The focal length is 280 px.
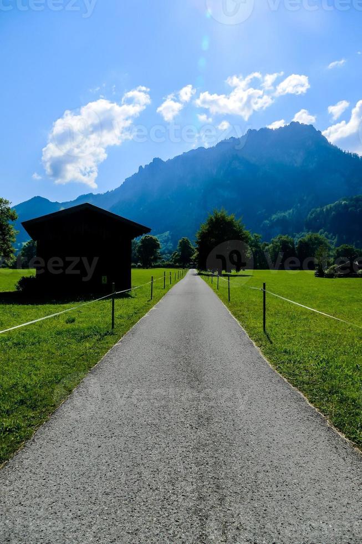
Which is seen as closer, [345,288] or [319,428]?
[319,428]

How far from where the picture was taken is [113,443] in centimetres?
328

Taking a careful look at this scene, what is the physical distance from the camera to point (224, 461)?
2.96 m

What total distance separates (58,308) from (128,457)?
13061mm

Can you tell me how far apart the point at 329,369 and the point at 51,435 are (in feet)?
17.5

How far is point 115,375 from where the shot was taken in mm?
5500

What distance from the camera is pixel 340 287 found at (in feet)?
98.6

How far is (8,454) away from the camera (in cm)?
308

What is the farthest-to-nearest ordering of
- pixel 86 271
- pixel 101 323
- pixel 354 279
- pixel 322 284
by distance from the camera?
pixel 354 279 > pixel 322 284 > pixel 86 271 > pixel 101 323

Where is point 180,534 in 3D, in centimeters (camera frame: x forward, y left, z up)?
(210, 0, -199)

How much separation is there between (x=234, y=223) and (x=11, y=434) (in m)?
59.3

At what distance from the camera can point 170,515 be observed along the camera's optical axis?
2.27 m

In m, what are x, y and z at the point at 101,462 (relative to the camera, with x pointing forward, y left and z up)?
(2.95, 0.85, -2.02)

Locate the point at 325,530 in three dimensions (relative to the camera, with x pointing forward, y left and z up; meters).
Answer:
(2.16, -1.13, -2.02)

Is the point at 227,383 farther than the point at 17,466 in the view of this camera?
Yes

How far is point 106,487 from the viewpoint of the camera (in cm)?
257

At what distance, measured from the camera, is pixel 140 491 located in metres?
2.52

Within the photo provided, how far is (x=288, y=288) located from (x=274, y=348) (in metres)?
23.0

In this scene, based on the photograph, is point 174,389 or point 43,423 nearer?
point 43,423

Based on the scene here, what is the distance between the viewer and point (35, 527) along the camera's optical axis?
2189 millimetres

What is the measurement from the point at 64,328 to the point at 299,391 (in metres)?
8.08

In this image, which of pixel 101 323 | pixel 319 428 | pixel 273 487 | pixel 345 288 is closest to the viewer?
pixel 273 487

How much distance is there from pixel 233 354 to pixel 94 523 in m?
5.09
